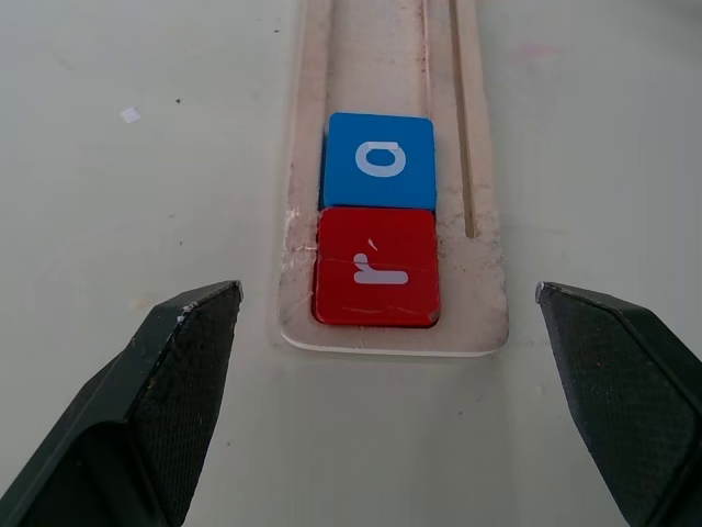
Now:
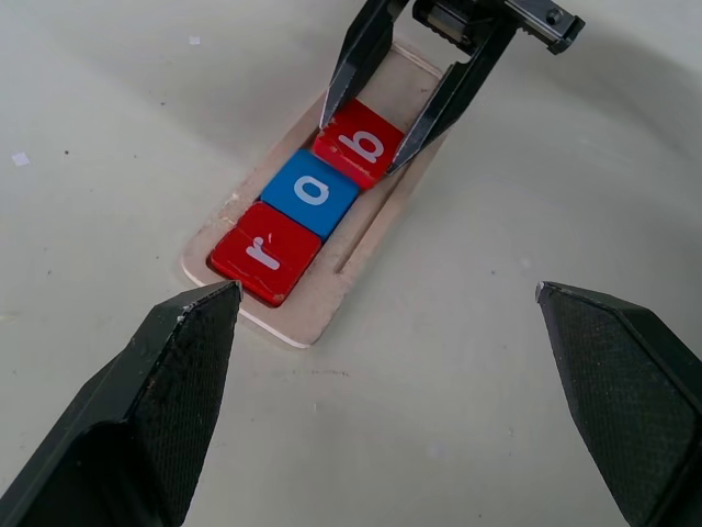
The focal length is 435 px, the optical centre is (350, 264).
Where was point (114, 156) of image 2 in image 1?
[233, 105]
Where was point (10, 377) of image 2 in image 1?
hidden
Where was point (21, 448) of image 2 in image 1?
hidden
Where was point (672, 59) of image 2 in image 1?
out of view
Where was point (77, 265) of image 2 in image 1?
[211, 244]
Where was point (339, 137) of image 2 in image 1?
moved
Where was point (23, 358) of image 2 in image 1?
hidden
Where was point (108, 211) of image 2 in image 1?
[237, 173]
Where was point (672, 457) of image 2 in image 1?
on the gripper
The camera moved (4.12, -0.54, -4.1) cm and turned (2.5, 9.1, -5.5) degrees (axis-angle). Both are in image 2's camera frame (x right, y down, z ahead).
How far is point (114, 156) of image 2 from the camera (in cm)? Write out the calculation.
Same point in image 1: (233, 105)
Lens distortion: small
With the camera's turn undone = (233, 105) rotated by (-2.5, -9.1, 5.5) degrees = (174, 104)
Shift in x = 174 - 114 = 60 px
Pixels from centre = 174 - 350 = -176 px
Depth = (focal length * move right - pixels from centre * move ahead) / shift = (435 * 4.12 - (-176) * (-4.1)) / 60 = (1792.2 - 721.6) / 60 = 1070.6 / 60 = 17.8 cm
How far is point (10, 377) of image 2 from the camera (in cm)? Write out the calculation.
Same point in image 1: hidden, so can't triangulate
Depth by eye ≈ 13.4 cm
